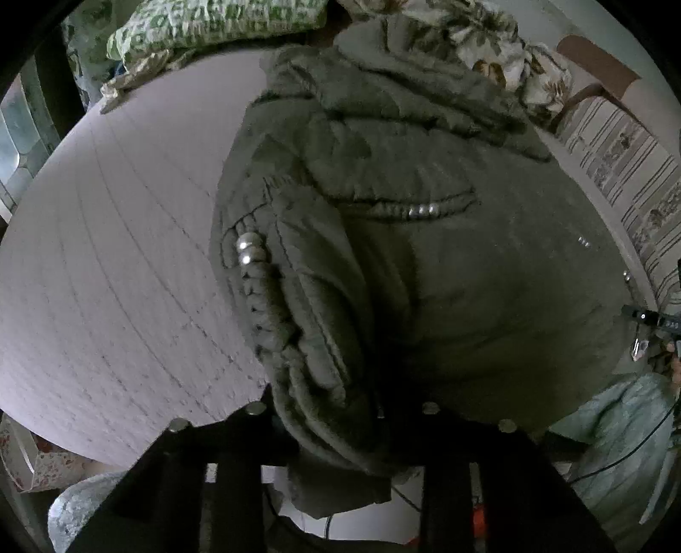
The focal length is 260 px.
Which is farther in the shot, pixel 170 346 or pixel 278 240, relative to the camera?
pixel 170 346

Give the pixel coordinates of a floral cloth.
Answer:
(489,46)

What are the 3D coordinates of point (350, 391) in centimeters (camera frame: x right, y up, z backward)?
(0.4, -3.4, -8.4)

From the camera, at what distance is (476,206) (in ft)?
0.592

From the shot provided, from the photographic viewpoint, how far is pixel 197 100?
26.3cm

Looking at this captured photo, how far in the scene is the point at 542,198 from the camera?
226 mm

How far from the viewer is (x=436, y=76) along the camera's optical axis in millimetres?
199

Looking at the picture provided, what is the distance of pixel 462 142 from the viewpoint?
0.235 m

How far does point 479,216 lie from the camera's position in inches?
6.90

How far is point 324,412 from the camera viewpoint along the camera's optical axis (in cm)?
7.9

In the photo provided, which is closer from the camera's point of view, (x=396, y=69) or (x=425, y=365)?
(x=425, y=365)

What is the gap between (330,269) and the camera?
9.6cm

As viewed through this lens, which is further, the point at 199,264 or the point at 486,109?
the point at 486,109

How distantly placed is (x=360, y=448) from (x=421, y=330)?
0.235 feet

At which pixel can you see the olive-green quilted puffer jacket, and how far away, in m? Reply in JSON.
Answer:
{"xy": [425, 238], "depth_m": 0.156}

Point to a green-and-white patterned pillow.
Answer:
[204,25]

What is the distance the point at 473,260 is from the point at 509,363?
68mm

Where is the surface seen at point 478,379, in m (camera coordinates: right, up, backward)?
(0.077, -0.049, -0.126)

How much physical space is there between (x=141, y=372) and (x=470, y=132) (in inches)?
15.18

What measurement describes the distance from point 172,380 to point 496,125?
40.4 centimetres
